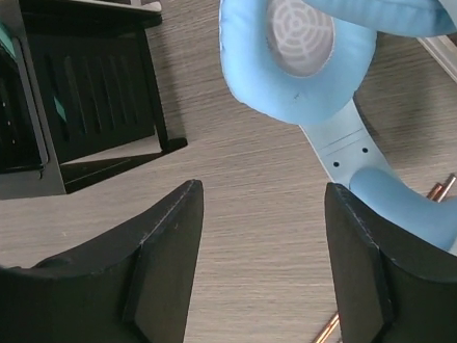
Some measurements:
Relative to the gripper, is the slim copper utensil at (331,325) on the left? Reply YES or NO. NO.
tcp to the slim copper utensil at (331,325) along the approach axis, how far 0.015 m.
